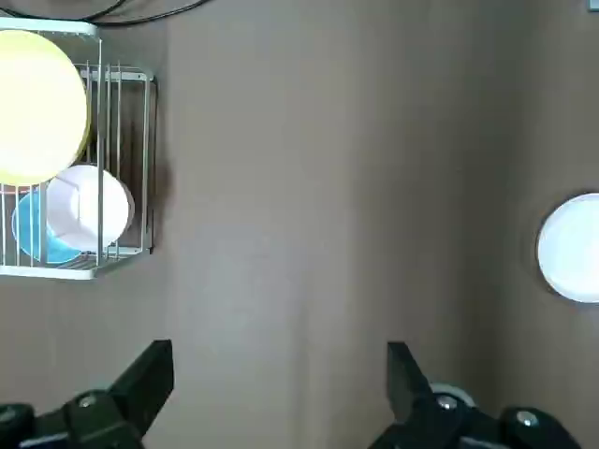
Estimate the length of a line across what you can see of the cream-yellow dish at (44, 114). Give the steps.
Real size ≈ 16.6 cm
Edge pixels: (45, 38), (45, 181)
Apparent size = 181 − 38 = 143 px
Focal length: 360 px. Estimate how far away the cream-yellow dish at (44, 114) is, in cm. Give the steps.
Depth = focal length × real size / apparent size = 360 × 16.6 / 143 = 41.8 cm
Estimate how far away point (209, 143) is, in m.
0.610
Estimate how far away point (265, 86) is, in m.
0.603
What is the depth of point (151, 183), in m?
0.616
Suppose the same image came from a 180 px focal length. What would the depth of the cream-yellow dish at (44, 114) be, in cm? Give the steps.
Depth = focal length × real size / apparent size = 180 × 16.6 / 143 = 20.9 cm
